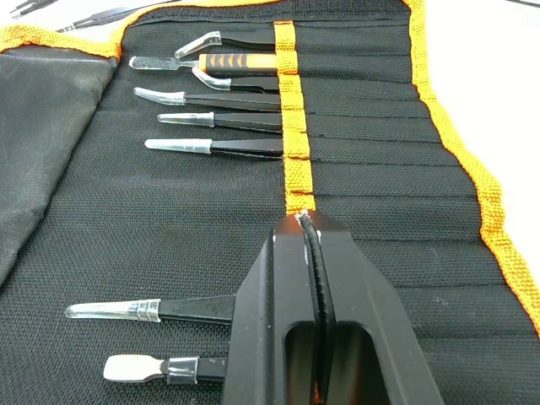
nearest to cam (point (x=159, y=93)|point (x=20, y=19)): point (x=159, y=93)
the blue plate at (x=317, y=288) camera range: not in the image
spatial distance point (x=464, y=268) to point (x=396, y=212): 1.1 inches
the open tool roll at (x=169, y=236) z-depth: 4.3 inches
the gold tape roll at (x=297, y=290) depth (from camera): not in the image
